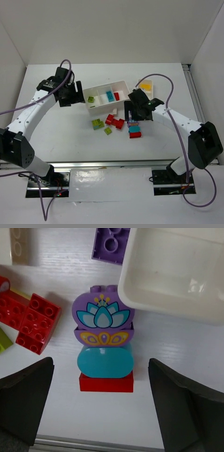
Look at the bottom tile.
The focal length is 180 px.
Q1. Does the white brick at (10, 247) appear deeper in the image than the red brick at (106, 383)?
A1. No.

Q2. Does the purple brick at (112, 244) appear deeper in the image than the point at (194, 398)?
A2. Yes.

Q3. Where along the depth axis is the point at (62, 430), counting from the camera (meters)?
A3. 0.288m.

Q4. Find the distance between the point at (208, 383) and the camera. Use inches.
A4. 9.4in.

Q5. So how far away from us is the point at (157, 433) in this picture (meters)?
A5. 0.277m.

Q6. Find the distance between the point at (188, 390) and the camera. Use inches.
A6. 3.3in.

